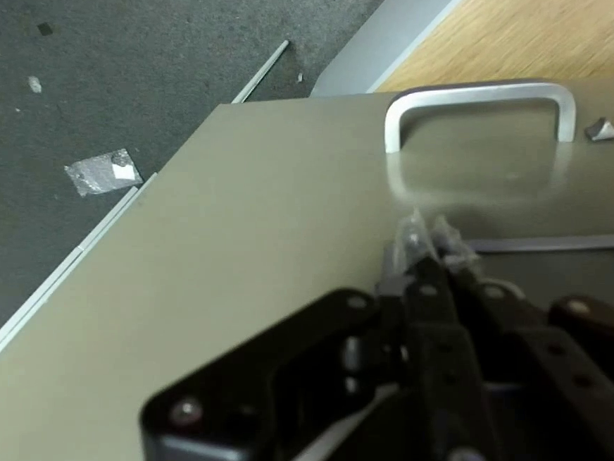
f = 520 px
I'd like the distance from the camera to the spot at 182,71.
61.7 inches from the camera.

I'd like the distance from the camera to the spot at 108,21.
60.2 inches from the camera.

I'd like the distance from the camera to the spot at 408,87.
18.7 inches from the camera.

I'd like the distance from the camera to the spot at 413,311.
4.6 inches from the camera.

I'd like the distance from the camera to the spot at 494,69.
17.9 inches from the camera.

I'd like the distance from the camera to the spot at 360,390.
4.6 inches from the camera.

